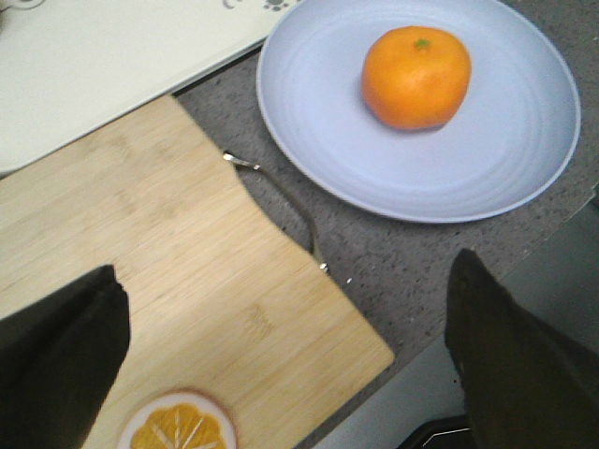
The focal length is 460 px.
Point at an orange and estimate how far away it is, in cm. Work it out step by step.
Pixel: (416, 69)
Edges: (361, 78), (469, 78)
Size in pixels = 469 − 361 = 108 px
Physical size ≈ 7.0 cm
Depth = focal length × physical size ÷ size in pixels = 460 × 7.0 ÷ 108 = 29.8 cm
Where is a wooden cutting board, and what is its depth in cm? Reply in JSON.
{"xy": [240, 320], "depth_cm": 26.1}
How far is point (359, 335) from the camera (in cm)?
25.8
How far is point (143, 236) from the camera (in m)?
0.282
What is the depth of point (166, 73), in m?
0.359
